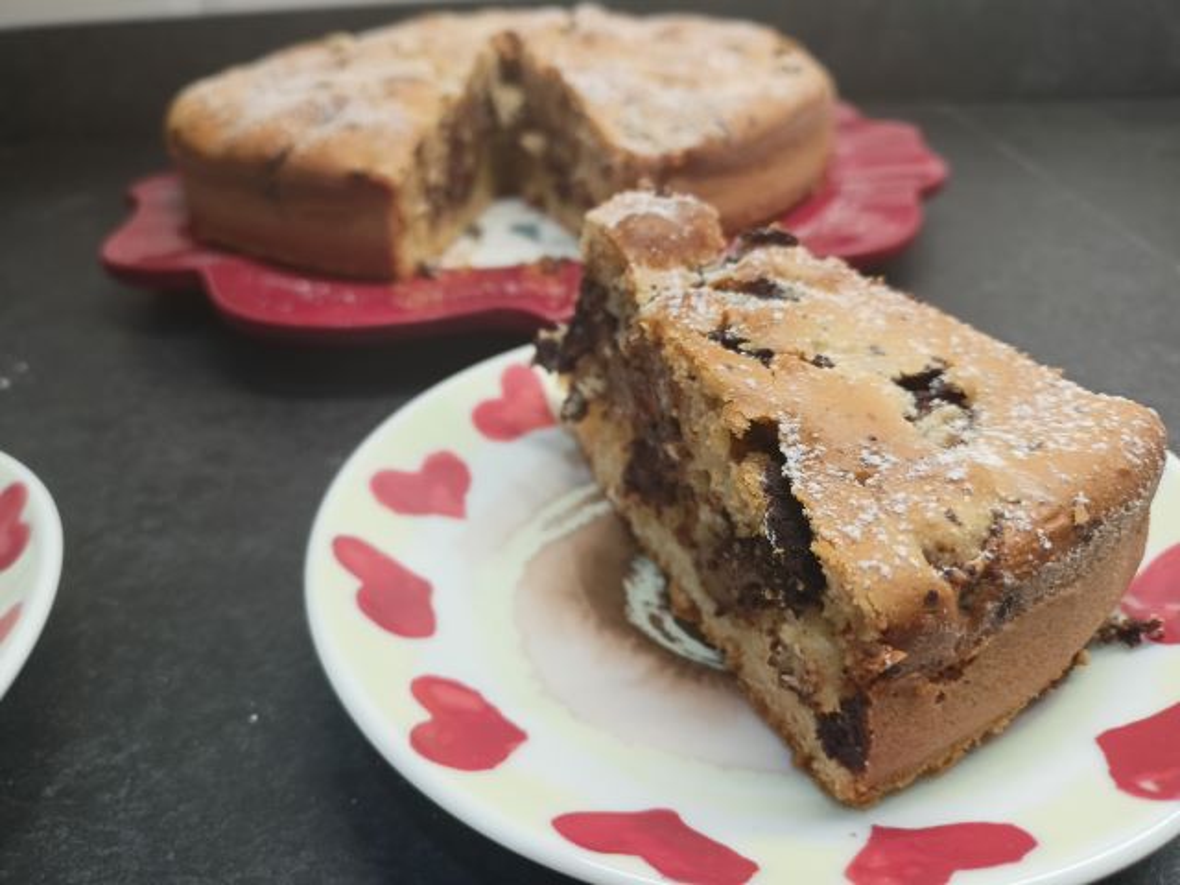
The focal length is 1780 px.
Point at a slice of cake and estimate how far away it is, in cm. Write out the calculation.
Location: (849, 487)
Edge pixels: (583, 249), (1064, 670)
Size in the image = √((1064 − 583)² + (670 − 249)²) = 639 px
Physical size ≈ 9.5 cm
Depth = focal length × physical size / size in the image = 1780 × 9.5 / 639 = 26.5 cm
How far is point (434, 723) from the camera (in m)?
0.258
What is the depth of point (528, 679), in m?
0.276
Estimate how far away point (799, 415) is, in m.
0.265
